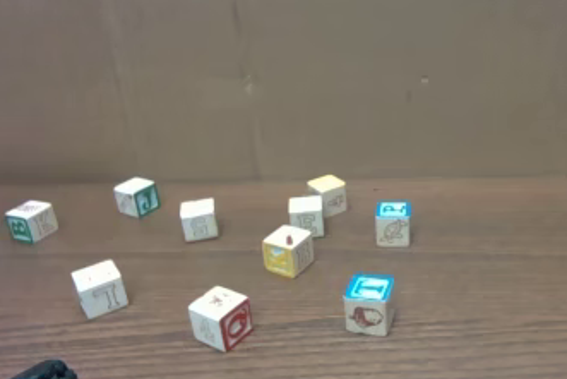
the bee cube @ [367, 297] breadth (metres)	0.033
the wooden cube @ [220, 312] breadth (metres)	0.046
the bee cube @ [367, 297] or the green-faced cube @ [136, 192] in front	bee cube
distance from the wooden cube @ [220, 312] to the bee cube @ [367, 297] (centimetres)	10.1
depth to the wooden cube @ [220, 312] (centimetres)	37.7
